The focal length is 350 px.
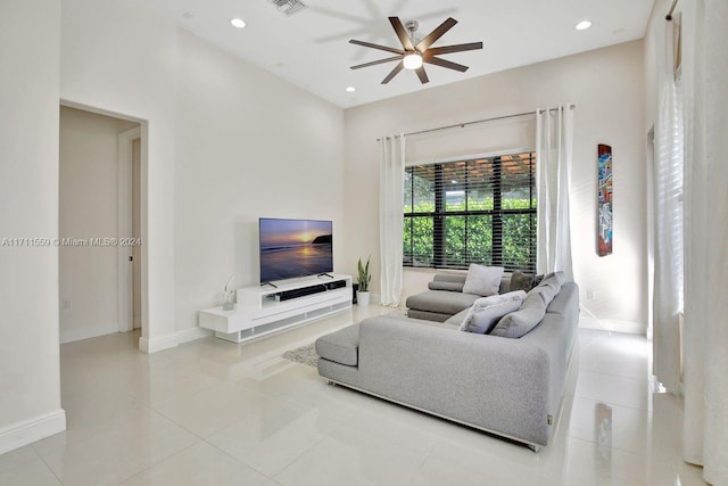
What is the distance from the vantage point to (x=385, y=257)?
5797 millimetres

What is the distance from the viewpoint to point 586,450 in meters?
1.96

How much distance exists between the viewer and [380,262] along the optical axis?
595 cm

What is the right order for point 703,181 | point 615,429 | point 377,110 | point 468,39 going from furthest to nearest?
1. point 377,110
2. point 468,39
3. point 615,429
4. point 703,181

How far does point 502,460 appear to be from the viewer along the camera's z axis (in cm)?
186

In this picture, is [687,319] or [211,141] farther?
[211,141]

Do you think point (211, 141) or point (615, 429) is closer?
point (615, 429)

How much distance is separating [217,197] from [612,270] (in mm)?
4954

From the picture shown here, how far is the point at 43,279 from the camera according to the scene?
2.10 m

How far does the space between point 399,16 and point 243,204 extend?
286cm

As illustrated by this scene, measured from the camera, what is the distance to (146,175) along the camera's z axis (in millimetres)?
3574

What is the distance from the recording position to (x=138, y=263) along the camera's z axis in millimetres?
4562

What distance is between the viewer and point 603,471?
5.82 ft

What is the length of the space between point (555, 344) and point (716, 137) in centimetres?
130

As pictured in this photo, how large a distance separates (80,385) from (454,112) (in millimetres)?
5460

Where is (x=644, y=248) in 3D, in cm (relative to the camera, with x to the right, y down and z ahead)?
(332, 7, 412)

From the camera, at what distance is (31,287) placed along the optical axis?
2.05 meters

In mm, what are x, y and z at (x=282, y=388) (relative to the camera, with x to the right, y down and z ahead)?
(-637, 1140, 2725)

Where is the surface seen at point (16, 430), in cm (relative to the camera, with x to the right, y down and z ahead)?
(-197, 106, 197)

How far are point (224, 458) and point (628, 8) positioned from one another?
5.20 m

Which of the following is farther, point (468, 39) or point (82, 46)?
point (468, 39)

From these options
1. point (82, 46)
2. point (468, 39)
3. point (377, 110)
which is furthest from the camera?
point (377, 110)

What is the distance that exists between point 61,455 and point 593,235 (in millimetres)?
5352
